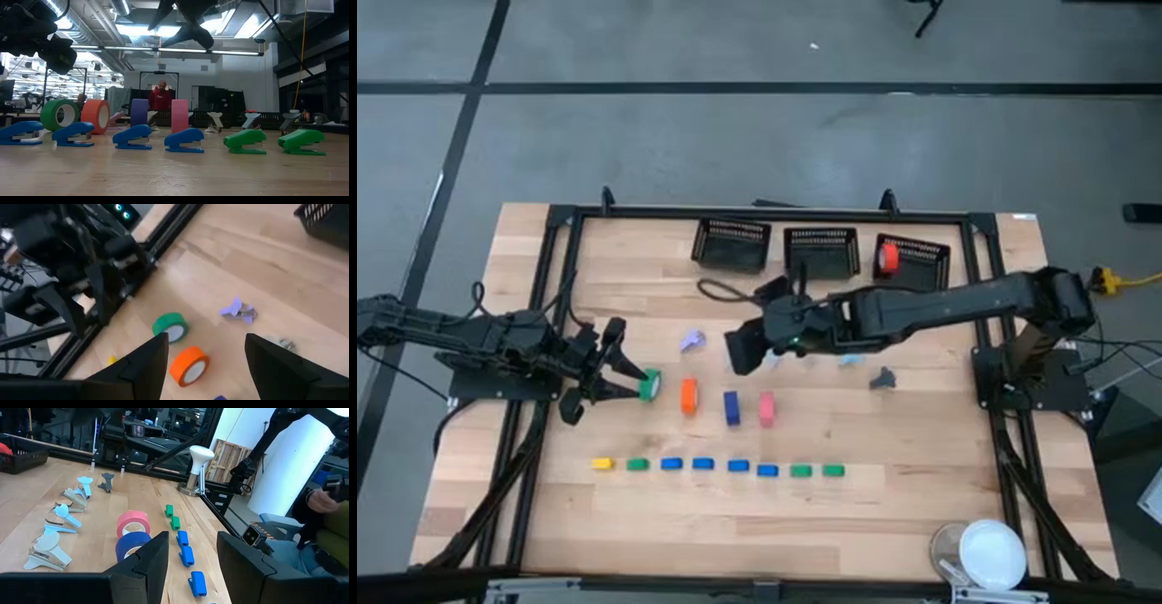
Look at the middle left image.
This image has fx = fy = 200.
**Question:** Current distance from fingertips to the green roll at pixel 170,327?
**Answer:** It measures 0.222 metres.

